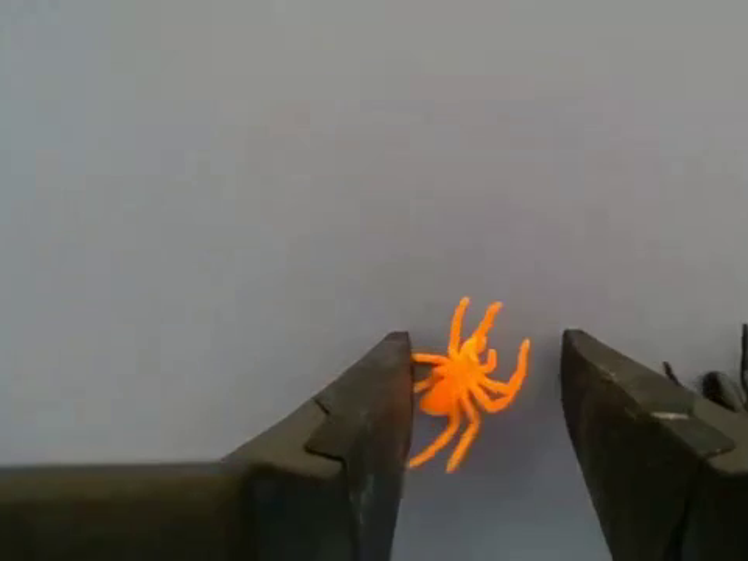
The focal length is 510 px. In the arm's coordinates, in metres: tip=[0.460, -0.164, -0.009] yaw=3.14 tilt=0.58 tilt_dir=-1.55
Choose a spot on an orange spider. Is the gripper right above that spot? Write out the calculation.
Orange spider: at (468, 376)
Spot straight below the gripper: (482, 365)
Offset right in the picture ~ -0.003 m
Offset up in the picture ~ -0.003 m
Picture right, in the arm's axes = (cos(yaw), sin(yaw)) = (cos(3.14), sin(3.14)) = (-1.000, 0.002)
Picture up, in the arm's axes = (-sin(yaw), cos(yaw)) = (-0.002, -1.000)
Move = offset right * picture right + offset up * picture up = -0.003 * (-1.000, 0.002) + (-0.003) * (-0.002, -1.000) = (0.003, 0.003) m
Target = tip + move = (0.460, -0.164) + (0.003, 0.003) = (0.463, -0.161) m
Length of the move = sqrt(0.003**2 + 0.003**2) = 0.004 m
Lined up (within 0.02 m)? 0.004 < 0.02, so yes
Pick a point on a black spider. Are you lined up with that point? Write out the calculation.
Black spider: at (747, 388)
Spot straight below the gripper: (482, 365)
Offset right in the picture ~ 0.053 m
Offset up in the picture ~ -0.005 m
Picture right, in the arm's axes = (cos(yaw), sin(yaw)) = (cos(3.14), sin(3.14)) = (-1.000, 0.002)
Picture up, in the arm's axes = (-sin(yaw), cos(yaw)) = (-0.002, -1.000)
Move = offset right * picture right + offset up * picture up = 0.053 * (-1.000, 0.002) + (-0.005) * (-0.002, -1.000) = (-0.053, 0.005) m
Target = tip + move = (0.460, -0.164) + (-0.053, 0.005) = (0.407, -0.159) m
Length of the move = sqrt((-0.053)**2 + 0.005**2) = 0.053 m
Lined up (within 0.02 m)? 0.053 >= 0.02, so no
